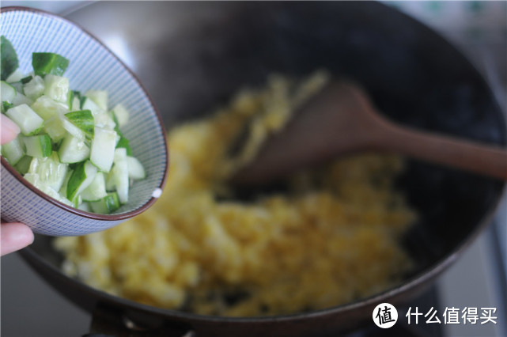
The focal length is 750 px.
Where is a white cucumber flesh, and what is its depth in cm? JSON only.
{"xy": [103, 148], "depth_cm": 32.1}
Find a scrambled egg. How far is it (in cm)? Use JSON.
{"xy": [258, 231], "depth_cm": 47.2}
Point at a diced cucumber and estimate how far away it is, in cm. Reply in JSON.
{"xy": [121, 174], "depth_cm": 33.4}
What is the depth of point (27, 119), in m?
0.308
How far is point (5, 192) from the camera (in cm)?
29.3
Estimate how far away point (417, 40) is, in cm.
53.3
